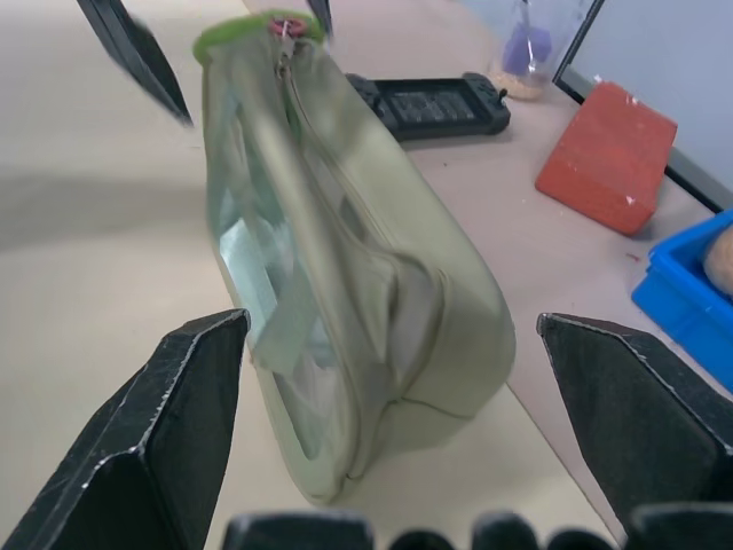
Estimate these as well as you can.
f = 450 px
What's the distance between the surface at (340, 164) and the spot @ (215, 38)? 10.3cm
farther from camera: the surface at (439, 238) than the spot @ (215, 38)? nope
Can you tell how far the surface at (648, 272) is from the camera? 40.4cm
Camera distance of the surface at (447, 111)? 51.5cm
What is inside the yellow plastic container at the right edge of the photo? The plastic container at the right edge is blue rather than yellow, and a rounded, brownish object is partly visible inside it.
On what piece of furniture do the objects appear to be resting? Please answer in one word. Table
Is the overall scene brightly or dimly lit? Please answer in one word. Brightly
